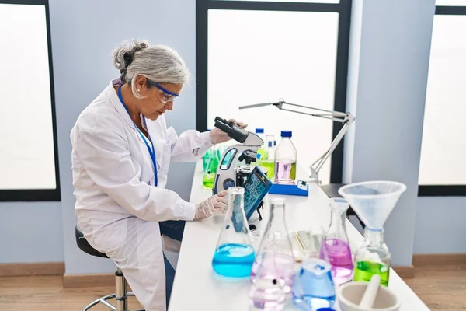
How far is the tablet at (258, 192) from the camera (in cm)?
159.1
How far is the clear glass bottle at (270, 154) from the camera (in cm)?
239.3
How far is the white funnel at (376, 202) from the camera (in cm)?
98.8
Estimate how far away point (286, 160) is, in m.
2.104
